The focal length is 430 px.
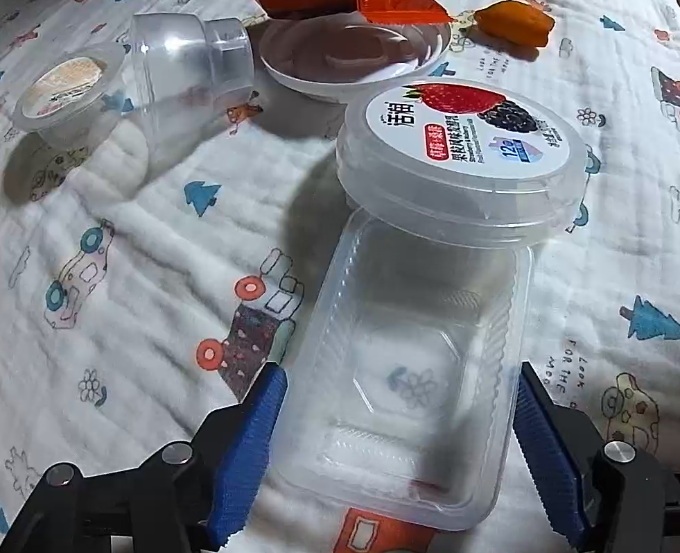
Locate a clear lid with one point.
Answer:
(353, 57)

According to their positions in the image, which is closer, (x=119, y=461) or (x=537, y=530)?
(x=537, y=530)

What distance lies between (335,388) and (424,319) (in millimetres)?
38

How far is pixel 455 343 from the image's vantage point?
0.137 metres

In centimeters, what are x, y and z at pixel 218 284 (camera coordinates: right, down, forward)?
(-4.5, 0.3, 15.3)

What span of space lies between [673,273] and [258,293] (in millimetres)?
165

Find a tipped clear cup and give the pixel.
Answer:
(184, 57)

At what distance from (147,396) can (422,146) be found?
4.93 inches

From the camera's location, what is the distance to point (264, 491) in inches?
4.79

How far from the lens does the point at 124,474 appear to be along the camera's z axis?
0.077 meters

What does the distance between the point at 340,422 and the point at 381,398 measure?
1.5 cm

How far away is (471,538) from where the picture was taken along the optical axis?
0.110 meters

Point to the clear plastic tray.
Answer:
[416, 366]

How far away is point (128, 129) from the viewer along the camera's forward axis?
0.194m

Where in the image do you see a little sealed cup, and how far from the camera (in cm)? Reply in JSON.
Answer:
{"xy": [66, 88], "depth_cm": 17.0}

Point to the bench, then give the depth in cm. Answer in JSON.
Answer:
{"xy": [83, 206], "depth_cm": 17.5}

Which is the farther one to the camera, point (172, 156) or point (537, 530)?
point (172, 156)

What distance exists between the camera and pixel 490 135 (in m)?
0.130

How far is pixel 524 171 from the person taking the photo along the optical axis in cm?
11.8

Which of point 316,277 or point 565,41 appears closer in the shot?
point 316,277

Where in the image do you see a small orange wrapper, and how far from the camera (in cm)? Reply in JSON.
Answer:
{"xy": [516, 22], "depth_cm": 18.9}

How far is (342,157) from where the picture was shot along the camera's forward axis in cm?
13.6

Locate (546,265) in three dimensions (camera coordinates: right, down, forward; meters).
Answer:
(0.077, -0.004, 0.146)
